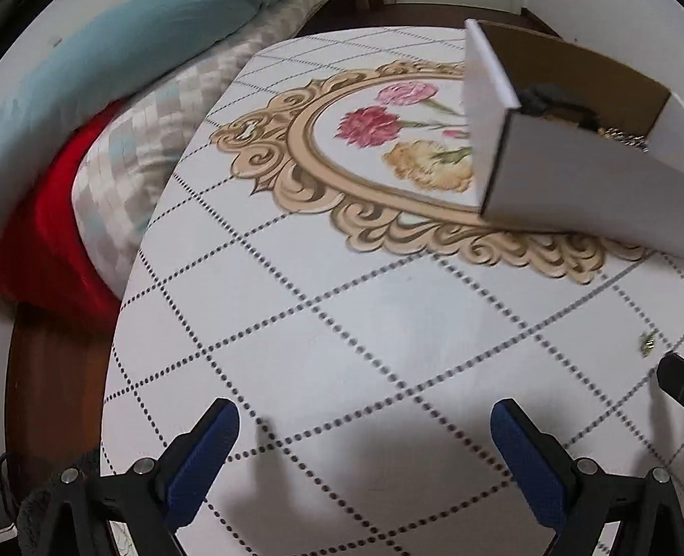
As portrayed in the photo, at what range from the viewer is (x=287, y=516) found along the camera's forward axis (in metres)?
0.107

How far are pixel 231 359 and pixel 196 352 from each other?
24 millimetres

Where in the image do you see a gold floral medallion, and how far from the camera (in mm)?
[310,171], 185 mm

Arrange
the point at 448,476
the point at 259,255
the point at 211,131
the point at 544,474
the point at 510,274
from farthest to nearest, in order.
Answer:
1. the point at 211,131
2. the point at 259,255
3. the point at 510,274
4. the point at 448,476
5. the point at 544,474

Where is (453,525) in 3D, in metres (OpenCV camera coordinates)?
(0.046, 0.104, 0.092)

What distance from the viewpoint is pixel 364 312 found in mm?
140

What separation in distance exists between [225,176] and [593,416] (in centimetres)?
26.4

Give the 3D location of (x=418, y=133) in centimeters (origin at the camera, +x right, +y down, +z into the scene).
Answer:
(4.9, -9.7, 18.4)

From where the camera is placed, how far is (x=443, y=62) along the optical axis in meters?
0.224

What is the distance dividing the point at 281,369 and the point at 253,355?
0.66 inches

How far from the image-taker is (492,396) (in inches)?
4.45

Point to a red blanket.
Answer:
(50, 221)

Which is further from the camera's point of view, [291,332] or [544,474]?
[291,332]

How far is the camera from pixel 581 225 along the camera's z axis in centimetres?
12.7

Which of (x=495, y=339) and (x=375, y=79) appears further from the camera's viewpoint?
(x=375, y=79)

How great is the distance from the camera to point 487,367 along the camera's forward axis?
0.390 ft

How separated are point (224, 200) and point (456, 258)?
0.149m

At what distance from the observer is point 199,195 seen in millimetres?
199

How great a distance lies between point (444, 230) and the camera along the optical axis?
5.93 inches
